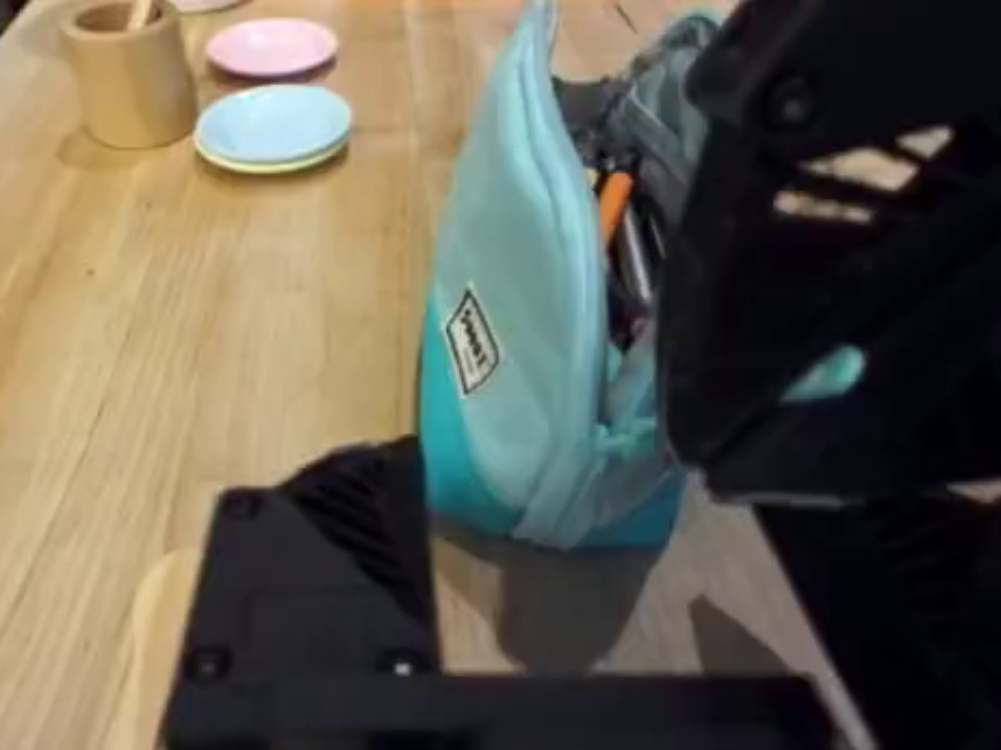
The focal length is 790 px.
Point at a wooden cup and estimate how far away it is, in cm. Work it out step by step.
Position in the image: (133, 70)
Edge pixels: (79, 86), (184, 60)
Span in pixels = sqrt((184 - 79)^2 + (86 - 60)^2) = 108 px
Real span: about 5.3 cm
Distance from the camera = focal length * real span / span in pixels = 790 * 5.3 / 108 = 38.8 cm
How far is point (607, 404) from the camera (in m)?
0.184
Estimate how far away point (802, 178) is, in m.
0.125
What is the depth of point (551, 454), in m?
0.191
